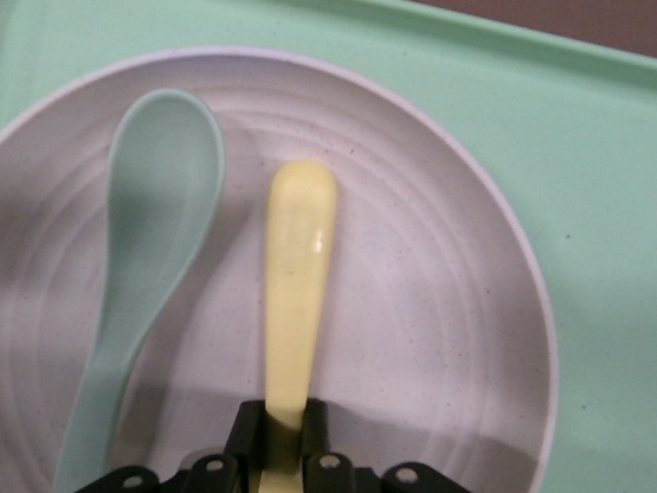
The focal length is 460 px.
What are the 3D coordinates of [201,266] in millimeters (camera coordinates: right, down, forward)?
(-44, 7, 156)

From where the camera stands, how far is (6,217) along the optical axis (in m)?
0.143

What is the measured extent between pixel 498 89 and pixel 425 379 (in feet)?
0.340

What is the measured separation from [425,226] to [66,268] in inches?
4.88

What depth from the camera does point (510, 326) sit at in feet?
0.477

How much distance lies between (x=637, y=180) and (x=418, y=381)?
0.336 ft

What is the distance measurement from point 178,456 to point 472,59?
0.566 ft

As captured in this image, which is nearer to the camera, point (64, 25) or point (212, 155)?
point (212, 155)

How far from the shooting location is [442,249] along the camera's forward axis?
0.158 m

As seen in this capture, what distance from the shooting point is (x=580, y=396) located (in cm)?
16.2

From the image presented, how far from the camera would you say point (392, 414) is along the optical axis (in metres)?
0.159

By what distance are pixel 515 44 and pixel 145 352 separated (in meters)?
0.162

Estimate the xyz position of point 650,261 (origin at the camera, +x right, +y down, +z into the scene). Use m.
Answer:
(0.112, 0.005, 0.161)

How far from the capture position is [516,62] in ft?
0.525

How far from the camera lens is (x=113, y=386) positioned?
0.454 ft

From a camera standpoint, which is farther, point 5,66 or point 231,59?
point 5,66

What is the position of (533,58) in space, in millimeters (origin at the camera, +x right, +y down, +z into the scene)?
(69, -64, 158)

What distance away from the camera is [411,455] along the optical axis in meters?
0.158

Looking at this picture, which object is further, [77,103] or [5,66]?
[5,66]

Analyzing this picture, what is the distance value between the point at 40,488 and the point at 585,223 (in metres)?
0.209

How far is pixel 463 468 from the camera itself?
0.509 ft
